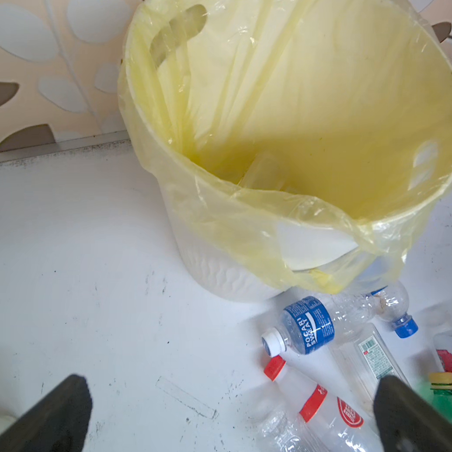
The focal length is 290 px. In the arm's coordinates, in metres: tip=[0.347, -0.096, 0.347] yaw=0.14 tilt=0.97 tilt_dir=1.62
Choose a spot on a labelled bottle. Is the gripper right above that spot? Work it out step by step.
Labelled bottle: pixel (349, 438)
Spot straight below the gripper: (199, 394)
Offset right in the picture ~ 0.173 m
Offset up in the picture ~ -0.042 m
Picture right, in the arm's axes = (cos(yaw), sin(yaw)) = (cos(0.14), sin(0.14)) = (0.990, 0.140)
Picture up, in the arm's axes = (-sin(yaw), cos(yaw)) = (-0.140, 0.990)
Move = offset right * picture right + offset up * picture up = 0.173 * (0.990, 0.140) + (-0.042) * (-0.140, 0.990) = (0.177, -0.017) m
Target = tip + move = (0.347, -0.096) + (0.177, -0.017) = (0.524, -0.113) m
Distance to move = sqrt(0.177**2 + (-0.017)**2) = 0.178 m
Lined up (within 0.02 m)? 0.178 >= 0.02, so no
